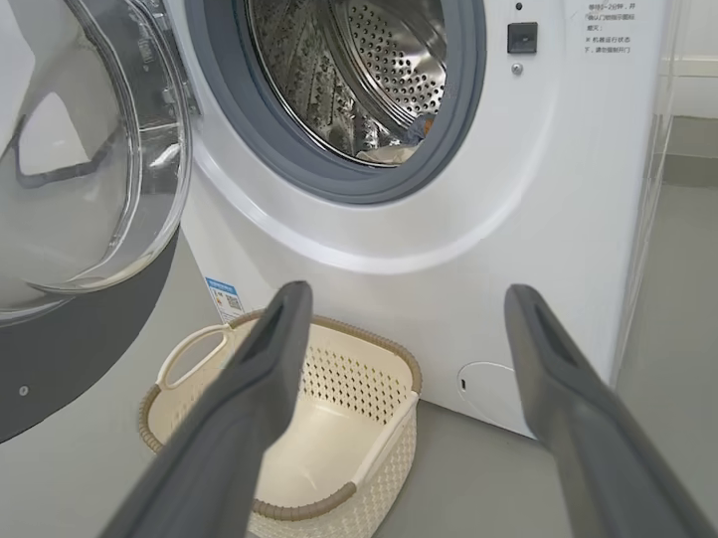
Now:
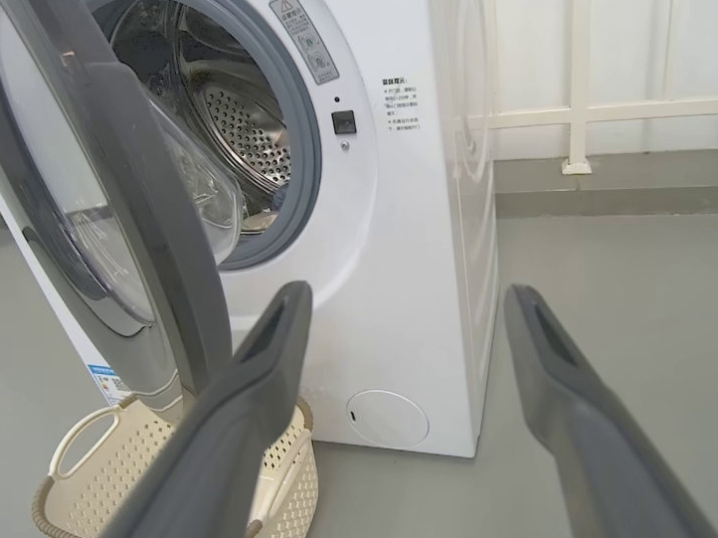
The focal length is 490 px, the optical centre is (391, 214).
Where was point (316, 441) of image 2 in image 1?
[425, 403]
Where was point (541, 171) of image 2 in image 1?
[716, 134]
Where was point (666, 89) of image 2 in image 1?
out of view
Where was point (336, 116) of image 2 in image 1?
[513, 29]
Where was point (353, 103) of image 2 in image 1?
[540, 13]
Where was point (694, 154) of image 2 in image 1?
out of view
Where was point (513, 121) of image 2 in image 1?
[689, 71]
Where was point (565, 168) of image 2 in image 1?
out of view
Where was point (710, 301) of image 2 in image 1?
out of view
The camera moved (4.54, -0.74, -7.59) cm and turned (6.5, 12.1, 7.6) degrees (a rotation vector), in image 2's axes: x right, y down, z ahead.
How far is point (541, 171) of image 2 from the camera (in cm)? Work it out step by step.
Same point in image 1: (716, 134)
Lens distortion: small
With the camera's turn undone = (716, 134) rotated by (-6.5, -12.1, -7.6) degrees = (572, 165)
Shift in x = 572 - 541 = 31 px
Pixels from centre = 572 - 391 = 181 px
Depth = (focal length × move right - pixels from centre × move ahead) / shift = (490 × 4.54 - 181 × (-7.59)) / 31 = (2224.6 - (-1373.79)) / 31 = 3598.39 / 31 = 116.1 cm
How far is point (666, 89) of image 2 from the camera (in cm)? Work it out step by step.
Same point in image 1: out of view, so can't triangulate
Depth ≈ 104.5 cm
